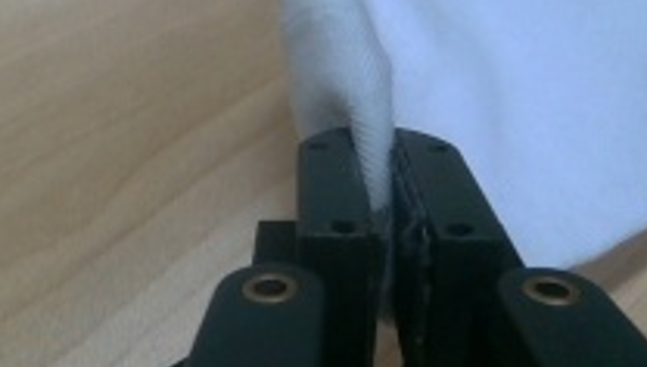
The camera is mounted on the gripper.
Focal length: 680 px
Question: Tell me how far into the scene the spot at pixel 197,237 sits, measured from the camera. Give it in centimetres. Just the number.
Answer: 13.8

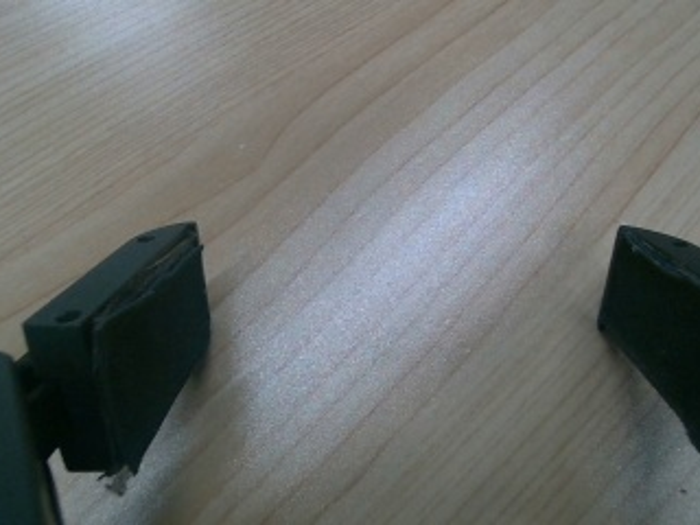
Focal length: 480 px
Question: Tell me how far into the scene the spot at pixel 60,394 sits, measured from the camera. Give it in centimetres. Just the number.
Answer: 6.3

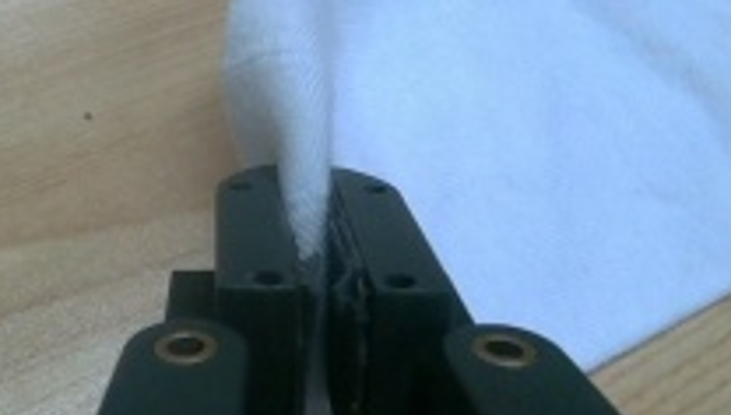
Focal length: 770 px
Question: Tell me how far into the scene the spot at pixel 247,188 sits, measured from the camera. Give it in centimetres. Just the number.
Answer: 9.9

